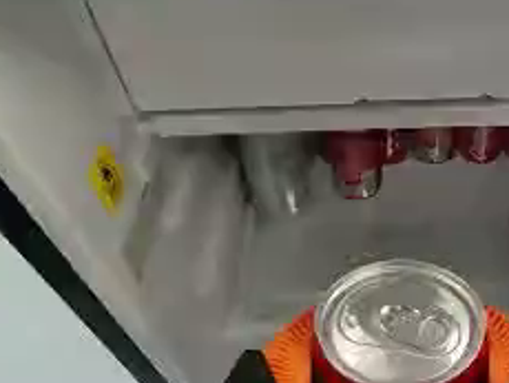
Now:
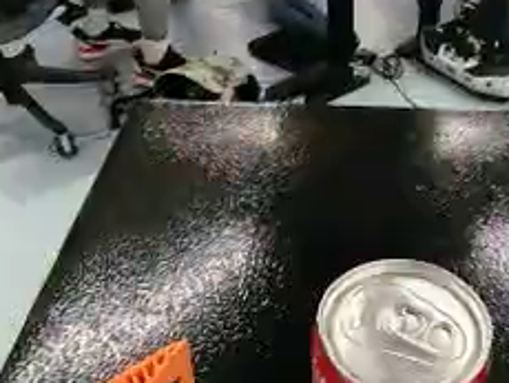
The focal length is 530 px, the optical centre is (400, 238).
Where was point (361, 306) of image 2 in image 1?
moved
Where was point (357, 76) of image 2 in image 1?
out of view
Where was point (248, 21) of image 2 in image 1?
out of view
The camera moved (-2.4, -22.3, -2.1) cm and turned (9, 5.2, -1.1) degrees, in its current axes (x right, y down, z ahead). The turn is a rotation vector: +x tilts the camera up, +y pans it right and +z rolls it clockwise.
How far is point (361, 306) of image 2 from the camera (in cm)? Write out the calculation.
In image 1: it moved, so can't triangulate
Depth ≈ 16.4 cm
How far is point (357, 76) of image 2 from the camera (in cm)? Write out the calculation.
In image 1: out of view, so can't triangulate
Depth ≈ 219.3 cm
